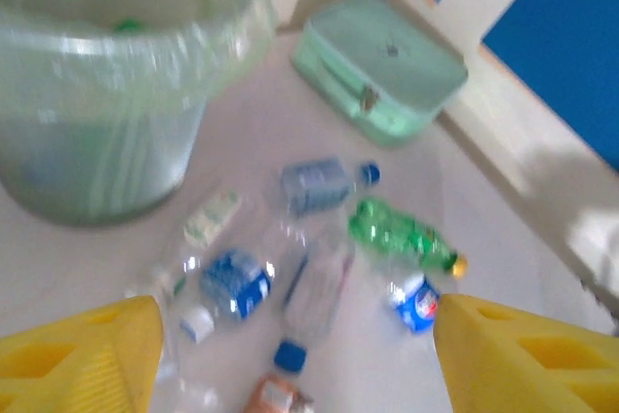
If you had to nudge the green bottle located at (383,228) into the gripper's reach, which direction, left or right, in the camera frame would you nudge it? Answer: Left
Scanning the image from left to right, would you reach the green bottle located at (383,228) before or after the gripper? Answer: After
